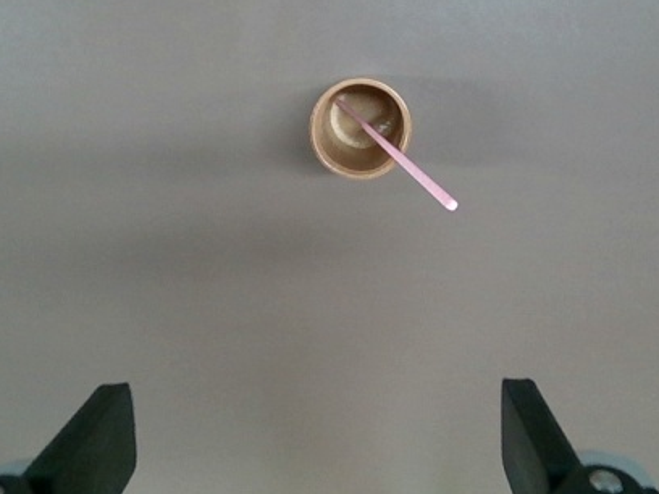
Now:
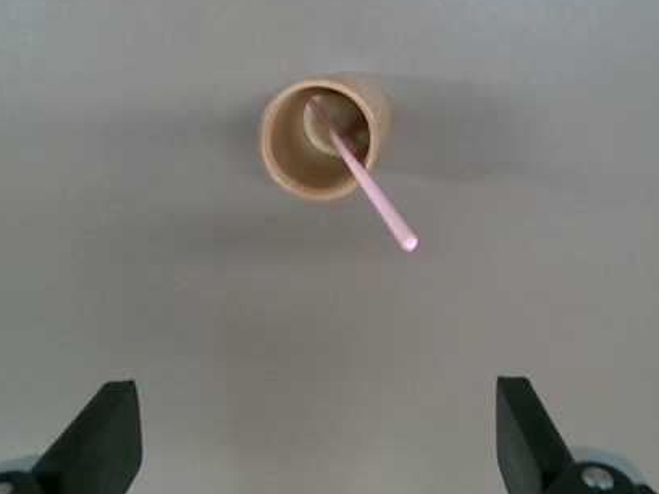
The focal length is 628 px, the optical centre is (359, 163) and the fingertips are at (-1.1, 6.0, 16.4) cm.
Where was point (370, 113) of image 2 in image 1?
[404, 105]
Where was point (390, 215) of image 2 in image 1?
[431, 186]
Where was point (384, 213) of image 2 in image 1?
[426, 185]
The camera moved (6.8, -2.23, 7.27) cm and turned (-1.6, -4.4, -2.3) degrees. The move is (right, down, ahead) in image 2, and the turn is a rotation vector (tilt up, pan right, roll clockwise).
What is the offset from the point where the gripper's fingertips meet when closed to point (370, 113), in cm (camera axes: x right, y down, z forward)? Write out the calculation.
Same point in image 1: (404, 105)
Lens distortion: small
With the camera's turn undone = (404, 105) rotated by (1.6, 4.4, 2.3) degrees = (456, 90)
Parallax in x = 456 - 370 = 86 px
Pixels from centre = 456 - 359 = 97 px
Depth = (focal length * move right - pixels from centre * move ahead) / parallax = (628 * 6.8 - 97 * 7.27) / 86 = (4270.4 - 705.19) / 86 = 3565.21 / 86 = 41.5 cm
Right of the camera = (x - centre x) * depth / focal length = (370 - 359) * 41.5 / 628 = 0.7 cm
Down from the camera = (y - centre y) * depth / focal length = (113 - 163) * 41.5 / 628 = -3.3 cm
Offset = (right, down, depth) - fingertips = (0.7, -3.3, 41.5) - (-1.1, 6.0, 16.4) = (1.8, -9.3, 25.1) cm
Between the fingers? no
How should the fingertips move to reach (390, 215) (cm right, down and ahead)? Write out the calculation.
Same point in image 1: (431, 186)
Lens distortion: small
With the camera's turn undone = (431, 186) rotated by (1.6, 4.4, 2.3) degrees = (480, 172)
Parallax in x = 480 - 390 = 90 px
Pixels from centre = 480 - 359 = 121 px
Depth = (focal length * move right - pixels from centre * move ahead) / parallax = (628 * 6.8 - 121 * 7.27) / 90 = (4270.4 - 879.67) / 90 = 3390.73 / 90 = 37.7 cm
Right of the camera = (x - centre x) * depth / focal length = (390 - 359) * 37.7 / 628 = 1.9 cm
Down from the camera = (y - centre y) * depth / focal length = (215 - 163) * 37.7 / 628 = 3.1 cm
Offset = (right, down, depth) - fingertips = (1.9, 3.1, 37.7) - (-1.1, 6.0, 16.4) = (3.0, -2.9, 21.3) cm
Between the fingers? no
